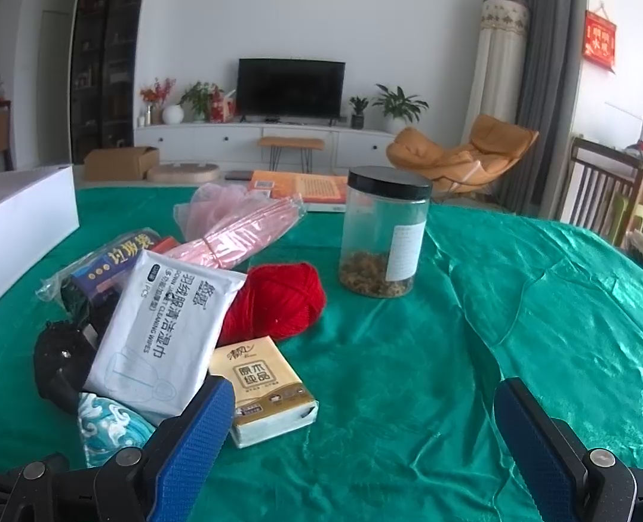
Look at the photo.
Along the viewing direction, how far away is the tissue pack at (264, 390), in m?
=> Approx. 0.213 metres.
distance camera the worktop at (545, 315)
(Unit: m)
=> Approx. 0.345 metres.
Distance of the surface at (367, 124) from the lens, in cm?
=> Approx. 284.5 centimetres.
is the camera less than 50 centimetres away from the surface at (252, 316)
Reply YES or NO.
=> YES.
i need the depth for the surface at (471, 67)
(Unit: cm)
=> Approx. 258.3 centimetres.
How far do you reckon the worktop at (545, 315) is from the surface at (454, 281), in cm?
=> Approx. 11.4 centimetres.
